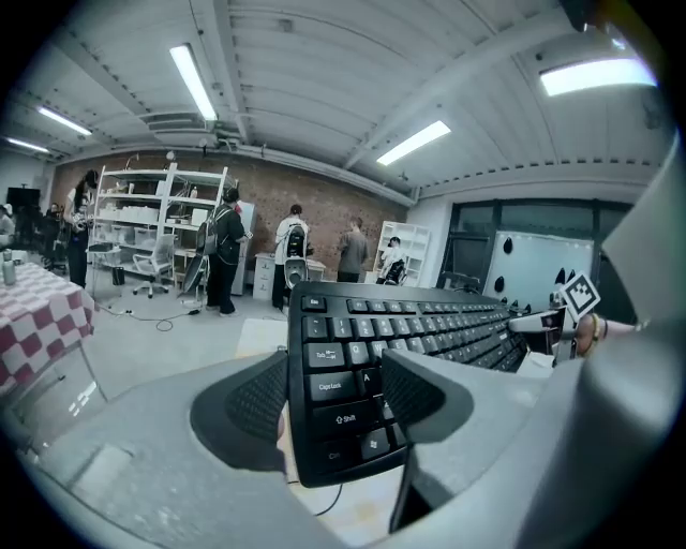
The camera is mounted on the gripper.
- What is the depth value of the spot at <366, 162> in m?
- approximately 2.83 metres
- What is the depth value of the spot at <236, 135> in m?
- approximately 2.03 metres
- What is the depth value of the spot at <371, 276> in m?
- approximately 3.26 metres
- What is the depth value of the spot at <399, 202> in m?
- approximately 3.58 metres
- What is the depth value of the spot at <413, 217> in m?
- approximately 3.66 metres
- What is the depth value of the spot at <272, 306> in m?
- approximately 2.48 metres
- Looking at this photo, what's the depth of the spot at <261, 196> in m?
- approximately 2.76 metres
